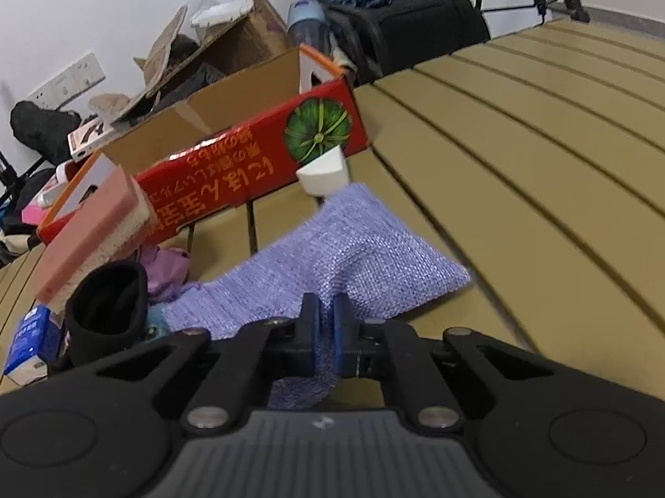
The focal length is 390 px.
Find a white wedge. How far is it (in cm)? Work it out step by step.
Location: (324, 173)
Endpoints: (303, 189), (346, 162)
Size in the image = √((346 - 303)² + (189 - 162)²) = 51 px
Physical size ≈ 4.0 cm
Distance from the camera = focal length · physical size / size in the image = 390 · 4.0 / 51 = 30.6 cm
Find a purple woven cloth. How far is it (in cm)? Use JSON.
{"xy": [351, 251], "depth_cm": 15.2}
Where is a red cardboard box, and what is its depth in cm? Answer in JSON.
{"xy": [240, 173], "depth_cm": 32.2}
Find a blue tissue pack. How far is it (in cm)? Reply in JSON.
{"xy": [29, 341], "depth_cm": 23.9}
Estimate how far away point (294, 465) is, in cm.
4.6
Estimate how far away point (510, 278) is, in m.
0.179
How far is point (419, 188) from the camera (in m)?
0.267
